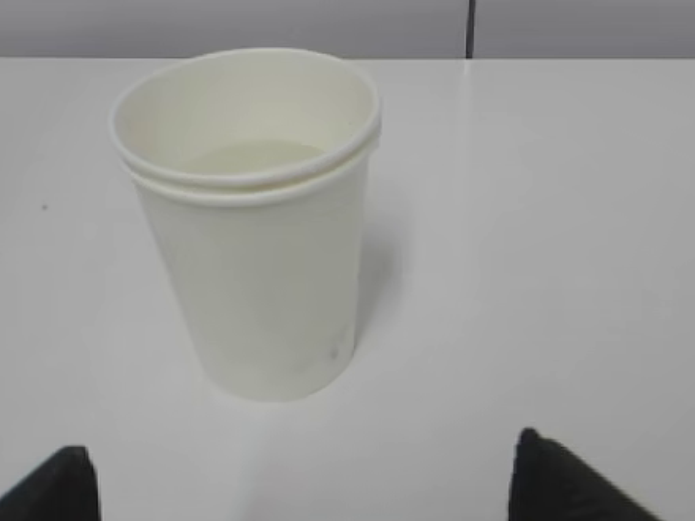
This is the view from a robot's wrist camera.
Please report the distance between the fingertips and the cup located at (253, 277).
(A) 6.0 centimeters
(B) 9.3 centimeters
B
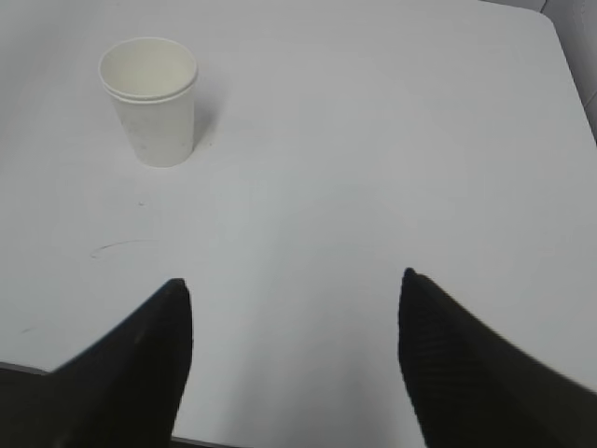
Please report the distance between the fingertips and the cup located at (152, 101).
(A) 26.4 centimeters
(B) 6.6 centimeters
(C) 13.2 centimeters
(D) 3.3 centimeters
A
